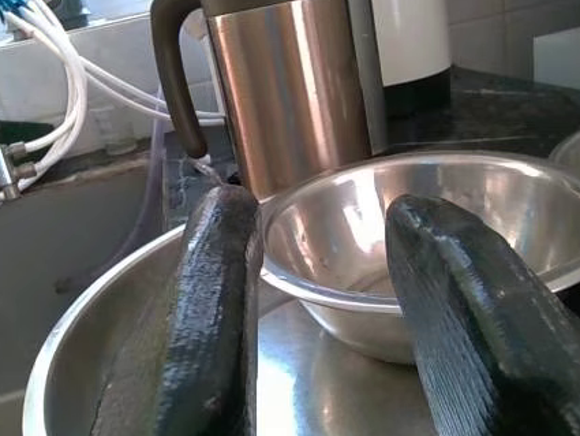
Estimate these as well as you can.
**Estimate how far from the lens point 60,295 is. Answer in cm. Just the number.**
56

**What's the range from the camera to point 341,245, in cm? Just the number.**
23

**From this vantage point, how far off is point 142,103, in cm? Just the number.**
51

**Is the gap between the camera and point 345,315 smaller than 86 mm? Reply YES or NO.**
NO

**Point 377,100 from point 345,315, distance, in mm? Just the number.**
221

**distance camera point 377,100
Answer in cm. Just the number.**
36

